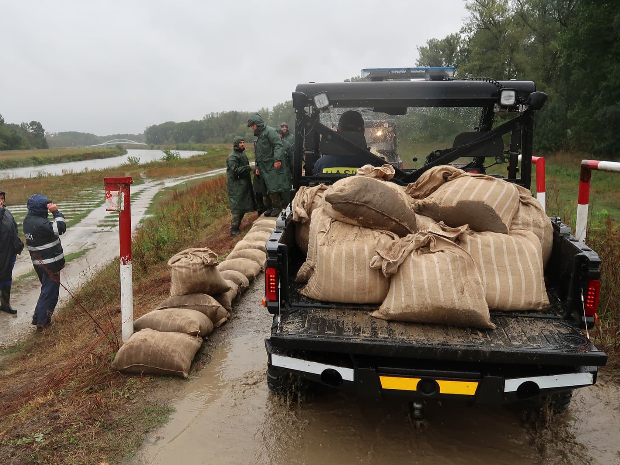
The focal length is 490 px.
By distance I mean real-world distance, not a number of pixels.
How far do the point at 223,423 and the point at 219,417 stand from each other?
0.23 feet

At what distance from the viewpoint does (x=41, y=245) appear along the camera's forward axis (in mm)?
5971

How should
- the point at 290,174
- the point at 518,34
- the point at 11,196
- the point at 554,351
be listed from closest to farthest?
the point at 554,351
the point at 290,174
the point at 11,196
the point at 518,34

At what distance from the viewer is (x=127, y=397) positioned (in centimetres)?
316

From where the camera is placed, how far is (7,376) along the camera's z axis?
14.7ft

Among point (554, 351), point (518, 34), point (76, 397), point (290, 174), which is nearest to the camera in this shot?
point (554, 351)

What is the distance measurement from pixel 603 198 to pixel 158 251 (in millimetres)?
9696

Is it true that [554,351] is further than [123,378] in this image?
No

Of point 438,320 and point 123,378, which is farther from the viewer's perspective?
point 123,378

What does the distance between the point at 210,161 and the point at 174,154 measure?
303 inches

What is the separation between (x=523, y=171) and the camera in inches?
146

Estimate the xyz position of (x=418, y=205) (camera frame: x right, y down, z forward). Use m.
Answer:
(0.70, -0.18, 3.12)

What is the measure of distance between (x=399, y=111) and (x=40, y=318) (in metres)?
4.95

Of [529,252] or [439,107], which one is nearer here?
[529,252]

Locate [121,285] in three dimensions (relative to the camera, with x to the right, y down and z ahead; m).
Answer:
(-1.38, 0.39, 3.62)

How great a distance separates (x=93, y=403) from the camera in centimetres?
303

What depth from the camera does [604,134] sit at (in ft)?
69.1

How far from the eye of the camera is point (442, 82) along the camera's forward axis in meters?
3.79

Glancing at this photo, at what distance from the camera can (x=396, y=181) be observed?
3.78m

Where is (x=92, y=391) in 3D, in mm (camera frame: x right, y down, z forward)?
(-1426, 1041, 3235)

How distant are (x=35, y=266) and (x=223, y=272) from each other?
8.73 ft

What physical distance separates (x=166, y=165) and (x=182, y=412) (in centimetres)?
3872

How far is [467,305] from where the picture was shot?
2372 mm
